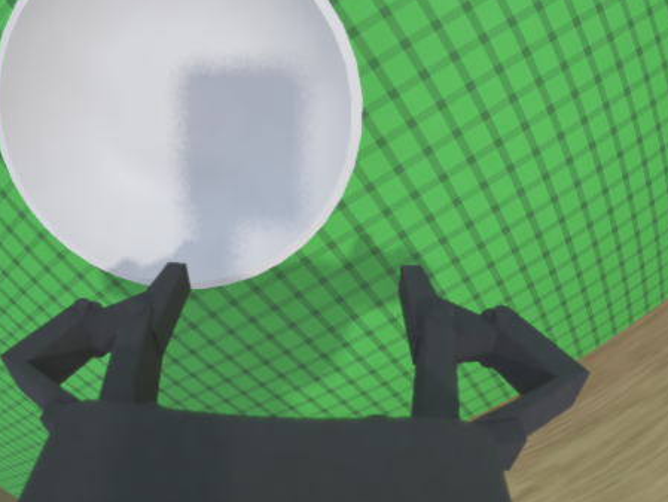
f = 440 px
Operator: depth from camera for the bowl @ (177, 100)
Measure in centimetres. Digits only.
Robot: 13.7
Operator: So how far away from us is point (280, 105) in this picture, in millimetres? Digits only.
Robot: 139
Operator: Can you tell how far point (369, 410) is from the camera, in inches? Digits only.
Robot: 9.6
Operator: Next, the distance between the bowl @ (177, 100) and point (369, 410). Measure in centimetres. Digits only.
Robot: 19.4
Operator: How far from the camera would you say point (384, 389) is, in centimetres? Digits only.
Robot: 23.3
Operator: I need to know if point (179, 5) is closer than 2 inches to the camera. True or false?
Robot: false
